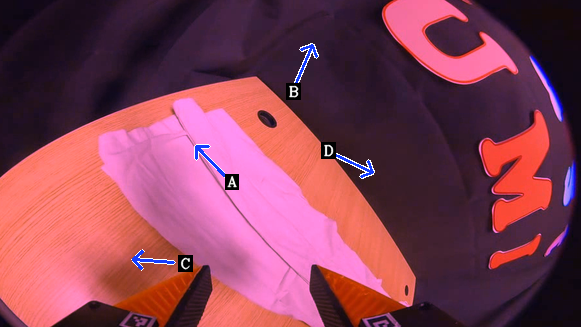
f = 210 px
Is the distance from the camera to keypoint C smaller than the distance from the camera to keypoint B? yes
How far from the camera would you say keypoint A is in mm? 268 mm
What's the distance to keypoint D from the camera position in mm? 583 mm
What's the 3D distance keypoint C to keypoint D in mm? 604 mm
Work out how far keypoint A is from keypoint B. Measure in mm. 426 mm
